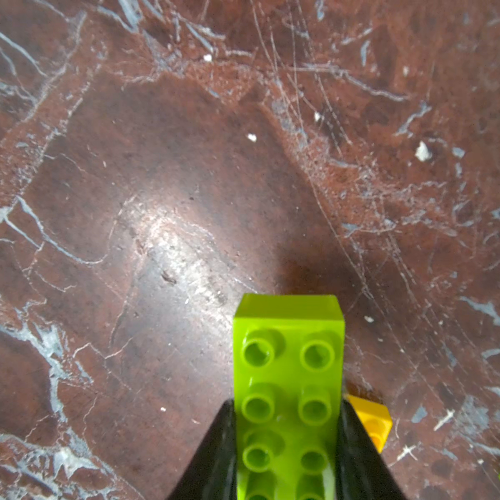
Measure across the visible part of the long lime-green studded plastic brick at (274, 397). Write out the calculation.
True size ~ 3.0 cm
Edges: (234, 397), (340, 397)
Size in the image = 340 - 234 = 106 px
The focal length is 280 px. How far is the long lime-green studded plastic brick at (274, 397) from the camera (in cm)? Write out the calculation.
Depth = focal length * true size / size in the image = 280 * 3.0 / 106 = 7.9 cm
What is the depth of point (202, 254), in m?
0.121
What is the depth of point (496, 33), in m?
0.096
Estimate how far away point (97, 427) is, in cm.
14.4
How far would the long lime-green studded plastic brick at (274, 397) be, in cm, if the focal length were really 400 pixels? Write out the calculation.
Depth = focal length * true size / size in the image = 400 * 3.0 / 106 = 11.3 cm
